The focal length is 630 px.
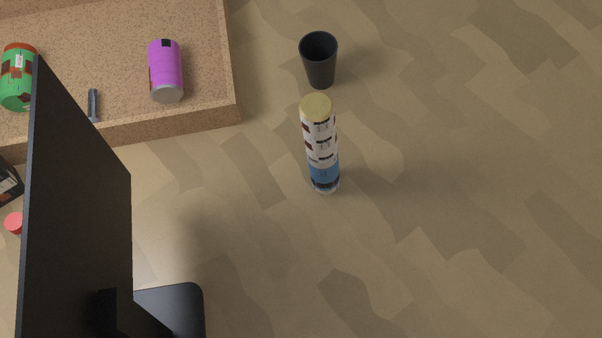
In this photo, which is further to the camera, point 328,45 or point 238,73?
point 238,73

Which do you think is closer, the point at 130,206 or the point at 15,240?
the point at 130,206

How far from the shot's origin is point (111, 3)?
141.7cm

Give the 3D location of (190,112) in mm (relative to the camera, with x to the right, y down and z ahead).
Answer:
(-207, -106, 1183)

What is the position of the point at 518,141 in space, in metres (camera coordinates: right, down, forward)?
(0.404, -0.051, 1.175)

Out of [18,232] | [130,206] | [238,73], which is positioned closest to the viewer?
[18,232]

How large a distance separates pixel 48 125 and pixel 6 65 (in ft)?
2.010

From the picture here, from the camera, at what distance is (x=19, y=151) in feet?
3.975

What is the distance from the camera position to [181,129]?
122.9cm

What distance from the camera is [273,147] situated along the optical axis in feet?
3.995

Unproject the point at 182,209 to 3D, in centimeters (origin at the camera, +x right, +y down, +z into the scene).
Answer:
(-22.1, 7.6, 117.6)

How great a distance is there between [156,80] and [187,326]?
0.477 m

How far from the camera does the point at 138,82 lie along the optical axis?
131.2 cm

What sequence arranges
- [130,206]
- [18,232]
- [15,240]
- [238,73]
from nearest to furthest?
1. [18,232]
2. [130,206]
3. [15,240]
4. [238,73]

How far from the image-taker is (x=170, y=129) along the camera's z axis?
4.012ft

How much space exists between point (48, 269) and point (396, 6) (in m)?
0.928

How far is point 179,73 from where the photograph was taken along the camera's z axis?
4.128ft

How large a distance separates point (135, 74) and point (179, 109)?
0.656 ft

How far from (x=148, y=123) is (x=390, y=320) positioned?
57.0cm

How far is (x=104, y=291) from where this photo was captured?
824 mm

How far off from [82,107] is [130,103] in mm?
99

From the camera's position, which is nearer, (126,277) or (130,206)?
(126,277)

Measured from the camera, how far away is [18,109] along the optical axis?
4.225 feet
